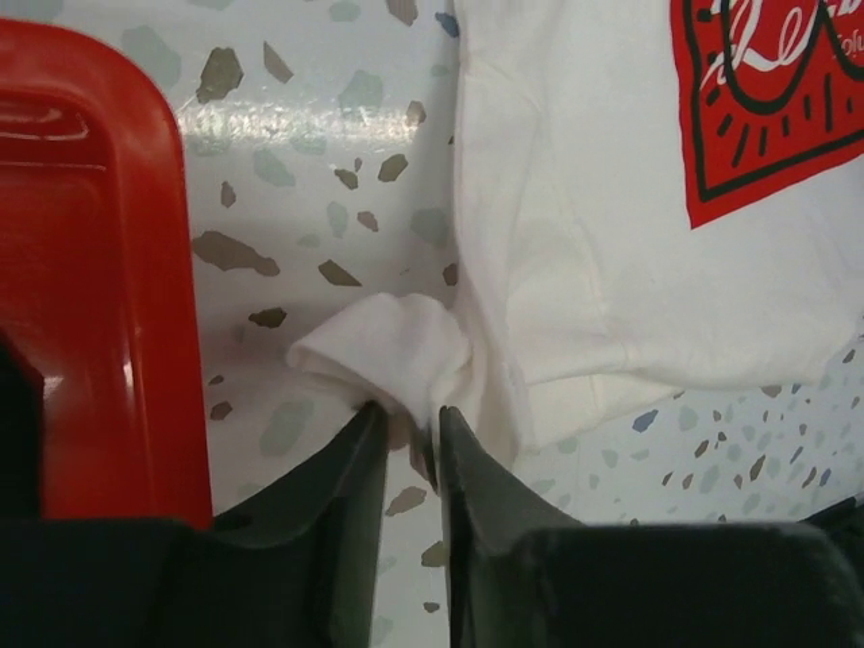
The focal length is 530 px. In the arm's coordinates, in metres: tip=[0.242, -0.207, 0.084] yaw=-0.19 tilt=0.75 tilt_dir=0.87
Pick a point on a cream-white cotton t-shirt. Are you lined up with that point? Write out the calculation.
Cream-white cotton t-shirt: at (581, 203)
Spot straight below the gripper: (342, 354)
Gap right in the image: about 0.118 m
Gap up in the image: about 0.062 m
Image right, in the arm's axes = (cos(yaw), sin(yaw)) = (cos(-0.19), sin(-0.19)) = (0.982, -0.189)
Image up, in the arm's axes = (-sin(yaw), cos(yaw)) = (0.189, 0.982)
Move = gap right * image right + gap up * image up = 0.118 * (0.982, -0.189) + 0.062 * (0.189, 0.982) = (0.128, 0.039) m
Goal = tip + move = (0.242, -0.207) + (0.128, 0.039) = (0.370, -0.168) m
Length of the move = sqrt(0.128^2 + 0.039^2) = 0.134 m
Lined up (within 0.02 m)? 0.134 >= 0.02, so no
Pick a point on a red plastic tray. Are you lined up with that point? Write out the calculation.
Red plastic tray: at (95, 270)
Spot straight below the gripper: (342, 354)
Gap right in the image: about -0.082 m
Gap up in the image: about 0.037 m
Image right, in the arm's axes = (cos(yaw), sin(yaw)) = (cos(-0.19), sin(-0.19)) = (0.982, -0.189)
Image up, in the arm's axes = (-sin(yaw), cos(yaw)) = (0.189, 0.982)
Move = gap right * image right + gap up * image up = -0.082 * (0.982, -0.189) + 0.037 * (0.189, 0.982) = (-0.074, 0.052) m
Goal = tip + move = (0.242, -0.207) + (-0.074, 0.052) = (0.168, -0.155) m
Length of the move = sqrt((-0.074)^2 + 0.052^2) = 0.090 m
Lined up (within 0.02 m)? 0.090 >= 0.02, so no
